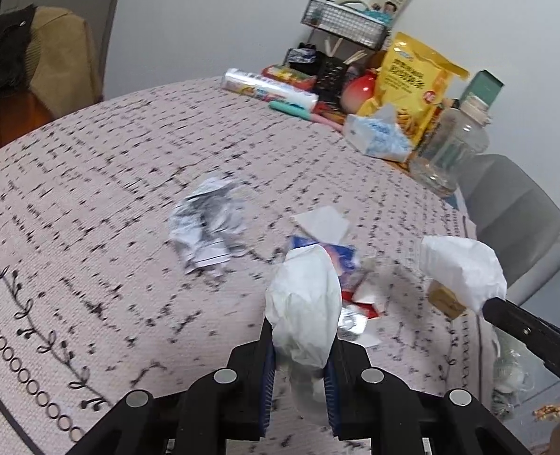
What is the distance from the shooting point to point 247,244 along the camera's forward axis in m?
0.267

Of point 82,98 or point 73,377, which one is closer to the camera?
point 73,377

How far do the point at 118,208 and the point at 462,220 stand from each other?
0.594m

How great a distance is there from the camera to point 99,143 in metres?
0.304

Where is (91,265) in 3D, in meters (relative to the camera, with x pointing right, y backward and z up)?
(-0.150, -0.193, -0.027)

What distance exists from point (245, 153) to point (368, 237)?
0.656ft

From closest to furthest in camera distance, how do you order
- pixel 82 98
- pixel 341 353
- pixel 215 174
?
pixel 341 353, pixel 215 174, pixel 82 98

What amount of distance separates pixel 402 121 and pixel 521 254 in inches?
18.68

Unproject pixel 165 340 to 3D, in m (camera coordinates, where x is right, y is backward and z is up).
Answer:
(-0.079, -0.176, -0.075)

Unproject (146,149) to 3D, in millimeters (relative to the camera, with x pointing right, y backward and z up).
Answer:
(-166, -324, 99)

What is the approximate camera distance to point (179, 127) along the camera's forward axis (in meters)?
0.389

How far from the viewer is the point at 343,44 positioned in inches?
29.64

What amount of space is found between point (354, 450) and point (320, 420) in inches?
3.00

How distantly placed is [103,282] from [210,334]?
9.2cm

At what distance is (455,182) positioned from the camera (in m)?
0.544

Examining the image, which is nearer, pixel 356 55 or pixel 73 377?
pixel 73 377

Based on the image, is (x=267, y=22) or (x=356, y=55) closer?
(x=356, y=55)

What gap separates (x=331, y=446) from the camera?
15.3 cm

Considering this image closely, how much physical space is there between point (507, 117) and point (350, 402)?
109.3 cm

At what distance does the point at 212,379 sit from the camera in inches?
2.81

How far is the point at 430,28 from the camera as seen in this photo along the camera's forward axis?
0.705 meters

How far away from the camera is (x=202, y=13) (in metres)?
0.998

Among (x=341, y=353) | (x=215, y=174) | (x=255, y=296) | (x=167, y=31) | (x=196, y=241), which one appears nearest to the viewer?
(x=341, y=353)
